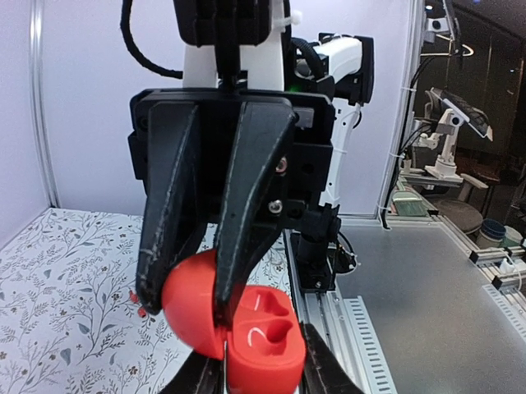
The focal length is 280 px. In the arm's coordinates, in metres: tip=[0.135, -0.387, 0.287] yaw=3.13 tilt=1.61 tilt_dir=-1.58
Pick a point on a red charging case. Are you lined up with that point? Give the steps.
Red charging case: at (265, 344)
Going straight down, the gripper lands at: (261, 335)
Gap right in the picture ≈ 0.000 m
Gap up in the picture ≈ -0.019 m
Picture right, in the arm's axes = (cos(yaw), sin(yaw)) = (cos(3.13), sin(3.13)) = (-1.000, 0.012)
Picture up, in the arm's axes = (-sin(yaw), cos(yaw)) = (-0.012, -1.000)
Move = gap right × picture right + gap up × picture up = 0.000 × (-1.000, 0.012) + (-0.019) × (-0.012, -1.000) = (0.000, 0.019) m
New position = tip + move = (0.135, -0.387) + (0.000, 0.019) = (0.135, -0.368) m
Length of the move = √(0.000² + 0.019²) = 0.019 m
Lined up (within 0.02 m)? 0.019 < 0.02, so yes
